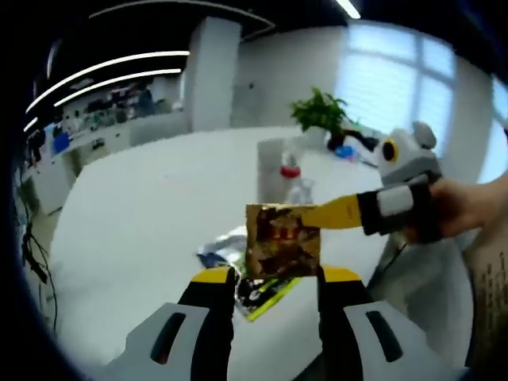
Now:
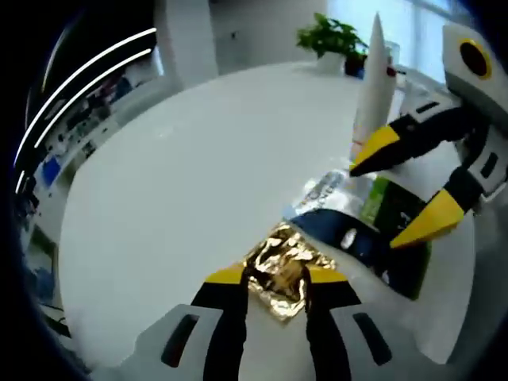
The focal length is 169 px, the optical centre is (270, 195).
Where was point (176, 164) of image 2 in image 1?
[163, 201]
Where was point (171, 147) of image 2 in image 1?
[164, 186]
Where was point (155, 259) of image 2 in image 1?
[136, 246]
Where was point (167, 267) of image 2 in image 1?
[140, 252]
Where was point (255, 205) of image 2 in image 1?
[191, 238]
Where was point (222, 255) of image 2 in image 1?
[166, 255]
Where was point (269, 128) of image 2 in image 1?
[224, 195]
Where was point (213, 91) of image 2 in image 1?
[211, 145]
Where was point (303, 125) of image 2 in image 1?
[246, 197]
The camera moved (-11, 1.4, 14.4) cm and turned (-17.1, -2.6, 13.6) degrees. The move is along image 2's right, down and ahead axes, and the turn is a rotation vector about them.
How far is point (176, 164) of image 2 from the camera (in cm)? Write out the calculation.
Same point in image 1: (163, 201)
Lens distortion: too large to triangulate
Estimated depth ~ 23.2 cm
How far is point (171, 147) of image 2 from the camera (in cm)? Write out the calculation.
Same point in image 1: (164, 186)
Lens distortion: too large to triangulate
Estimated depth ~ 27.4 cm
